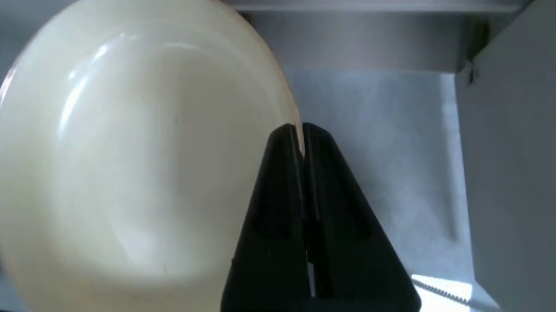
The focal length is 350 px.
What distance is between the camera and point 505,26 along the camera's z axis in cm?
42.5

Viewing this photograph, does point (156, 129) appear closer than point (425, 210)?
Yes

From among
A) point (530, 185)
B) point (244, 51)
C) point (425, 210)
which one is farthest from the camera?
point (425, 210)

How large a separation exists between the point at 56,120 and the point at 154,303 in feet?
0.33

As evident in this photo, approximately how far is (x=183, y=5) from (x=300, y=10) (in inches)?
13.08

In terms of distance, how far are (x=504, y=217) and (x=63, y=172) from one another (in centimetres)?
51.4

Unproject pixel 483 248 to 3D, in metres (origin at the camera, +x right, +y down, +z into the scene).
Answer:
(0.333, 0.149, 0.569)

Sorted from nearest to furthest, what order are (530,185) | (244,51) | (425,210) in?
(244,51)
(530,185)
(425,210)

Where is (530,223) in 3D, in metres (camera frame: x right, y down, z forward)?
(0.286, 0.077, 0.397)

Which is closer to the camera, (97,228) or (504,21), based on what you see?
(97,228)

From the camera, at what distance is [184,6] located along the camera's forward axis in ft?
0.48

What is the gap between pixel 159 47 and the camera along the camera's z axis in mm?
164

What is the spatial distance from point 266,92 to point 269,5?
1.143 feet

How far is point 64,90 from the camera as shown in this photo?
6.55 inches

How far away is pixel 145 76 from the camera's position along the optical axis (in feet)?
0.55

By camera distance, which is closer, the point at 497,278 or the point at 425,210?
the point at 497,278

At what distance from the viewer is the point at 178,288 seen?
167 mm

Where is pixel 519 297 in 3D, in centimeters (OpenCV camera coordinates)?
(30.7, 18.0, 44.9)

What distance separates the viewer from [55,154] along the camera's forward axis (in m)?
0.17

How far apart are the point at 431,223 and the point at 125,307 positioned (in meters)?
0.75

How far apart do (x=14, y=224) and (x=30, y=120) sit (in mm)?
48

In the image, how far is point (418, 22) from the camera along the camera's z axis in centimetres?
66.5

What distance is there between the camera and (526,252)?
412 millimetres
